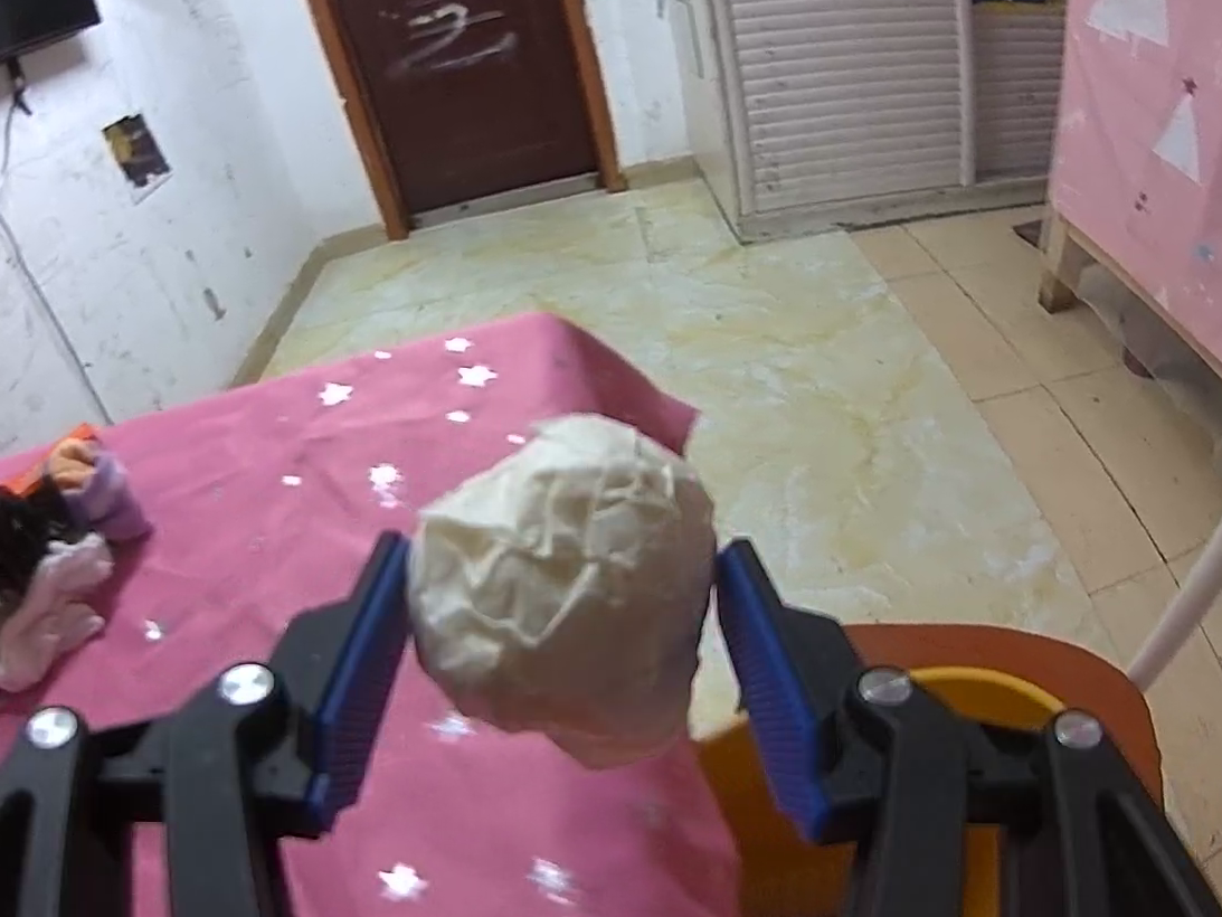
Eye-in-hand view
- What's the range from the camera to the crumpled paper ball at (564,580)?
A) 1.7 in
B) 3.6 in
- B
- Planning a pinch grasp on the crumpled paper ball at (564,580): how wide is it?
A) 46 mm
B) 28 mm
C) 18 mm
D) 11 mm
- A
